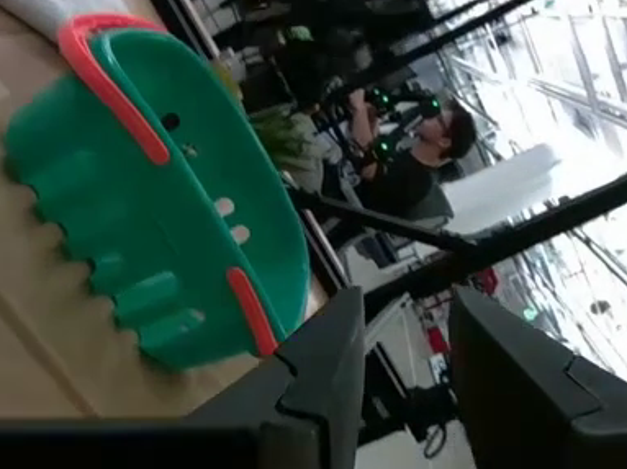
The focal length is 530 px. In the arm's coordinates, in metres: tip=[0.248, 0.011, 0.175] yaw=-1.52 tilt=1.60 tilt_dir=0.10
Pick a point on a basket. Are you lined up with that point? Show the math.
Basket: at (136, 152)
Spot straight below the gripper: left of the image
Gap right in the image ≈ -0.063 m (as if seen from straight overhead; perspective puts the point's pixel right of the landing spot)
Gap up in the image ≈ 0.170 m
Image right, in the arm's axes = (cos(yaw), sin(yaw)) = (cos(-1.52), sin(-1.52)) = (0.051, -0.999)
Image up, in the arm's axes = (-sin(yaw), cos(yaw)) = (0.999, 0.051)
Move = gap right × image right + gap up × image up = -0.063 × (0.051, -0.999) + 0.170 × (0.999, 0.051) = (0.167, 0.072) m
New position = tip + move = (0.248, 0.011) + (0.167, 0.072) = (0.415, 0.083) m
Length of the move = √(0.167² + 0.072²) = 0.182 m
Lined up (within 0.02 m)? 0.182 ≥ 0.02, so no
